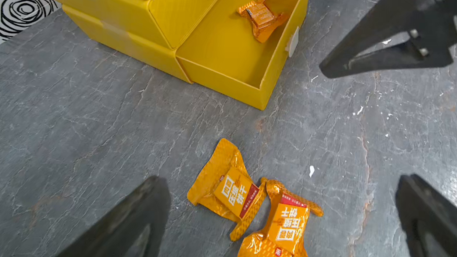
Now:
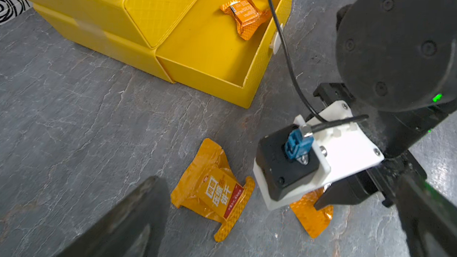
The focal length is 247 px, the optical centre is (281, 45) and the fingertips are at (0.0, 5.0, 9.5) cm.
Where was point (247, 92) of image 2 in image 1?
[263, 94]
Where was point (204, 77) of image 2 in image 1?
[222, 77]
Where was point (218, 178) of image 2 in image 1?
[234, 178]
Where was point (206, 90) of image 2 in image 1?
[222, 91]
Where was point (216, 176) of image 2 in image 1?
[232, 176]
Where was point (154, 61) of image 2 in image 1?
[174, 62]
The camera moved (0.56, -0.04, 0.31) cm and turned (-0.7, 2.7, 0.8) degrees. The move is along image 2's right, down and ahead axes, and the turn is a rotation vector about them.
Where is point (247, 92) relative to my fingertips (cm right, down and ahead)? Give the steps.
Match in image 1: (263, 94)
Lens distortion: small
Without the rotation = (263, 94) rotated by (0.7, -2.7, -0.8) degrees = (252, 91)
Parallax in x = 252 − 247 = 5 px, too small to triangulate
Depth ≈ 29.9 cm
Right of the camera ≈ -4.2 cm
Down from the camera ≈ 5.4 cm
From the fingertips = (right, down, depth) − fingertips = (-4.2, 5.4, 29.9) − (0.0, 5.0, 9.5) = (-4.2, 0.4, 20.4) cm
Is that point where the fingertips would close? no
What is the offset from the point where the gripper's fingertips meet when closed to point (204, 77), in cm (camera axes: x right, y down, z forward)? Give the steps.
Match in image 1: (222, 77)
Lens distortion: small
Without the rotation = (222, 77) rotated by (0.7, -2.7, -0.8) degrees = (210, 75)
Parallax in x = 210 − 204 = 6 px, too small to triangulate
Depth ≈ 29.3 cm
Right of the camera ≈ -9.1 cm
Down from the camera ≈ 3.5 cm
From the fingertips = (right, down, depth) − fingertips = (-9.1, 3.5, 29.3) − (0.0, 5.0, 9.5) = (-9.1, -1.5, 19.8) cm
Is that point where the fingertips would close? no
